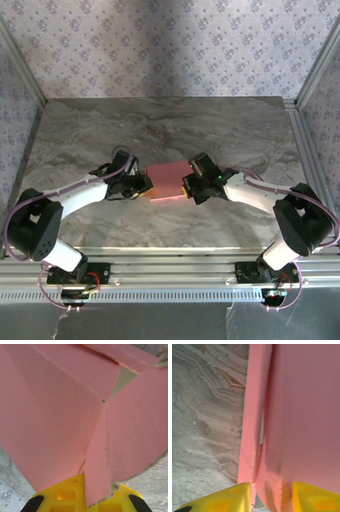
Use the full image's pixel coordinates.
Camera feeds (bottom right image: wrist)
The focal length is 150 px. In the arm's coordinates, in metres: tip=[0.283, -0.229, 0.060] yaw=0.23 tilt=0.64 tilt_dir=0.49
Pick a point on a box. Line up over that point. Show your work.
Box: at (325, 416)
Where the gripper would land: (255, 476)
Error right in the image: about 0.077 m
Error up in the image: about 0.033 m
Image right, in the arm's axes = (cos(yaw), sin(yaw)) = (cos(0.23), sin(0.23)) = (0.974, 0.228)
Image up, in the arm's axes = (-sin(yaw), cos(yaw)) = (-0.228, 0.974)
Move = error right * image right + error up * image up = 0.077 * (0.974, 0.228) + 0.033 * (-0.228, 0.974) = (0.067, 0.050) m
New position = tip + move = (0.283, -0.229) + (0.067, 0.050) = (0.350, -0.179) m
Length of the move = sqrt(0.067^2 + 0.050^2) = 0.084 m
Lined up before the move (within 0.02 m)? 0.084 >= 0.02, so no
